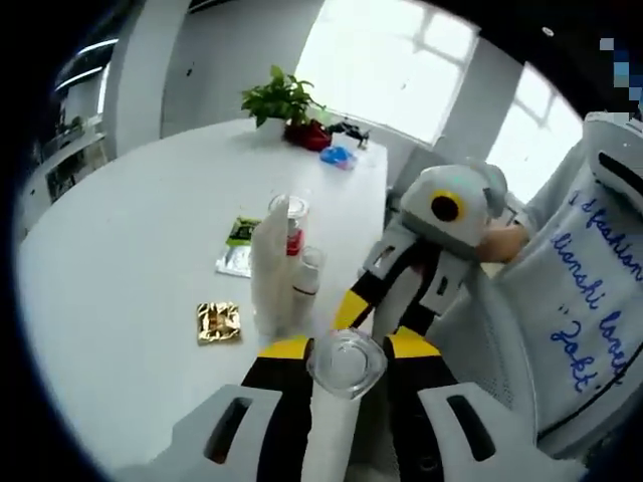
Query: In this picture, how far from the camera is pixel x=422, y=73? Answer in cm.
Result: 155.6 centimeters
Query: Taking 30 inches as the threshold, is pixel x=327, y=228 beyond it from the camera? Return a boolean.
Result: false
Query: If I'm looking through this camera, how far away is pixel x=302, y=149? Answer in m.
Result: 0.921 meters
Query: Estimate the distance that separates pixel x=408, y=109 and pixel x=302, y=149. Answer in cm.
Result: 161.8 centimeters
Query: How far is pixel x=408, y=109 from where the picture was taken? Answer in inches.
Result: 72.4 inches
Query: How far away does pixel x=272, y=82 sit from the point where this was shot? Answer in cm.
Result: 72.8 centimeters
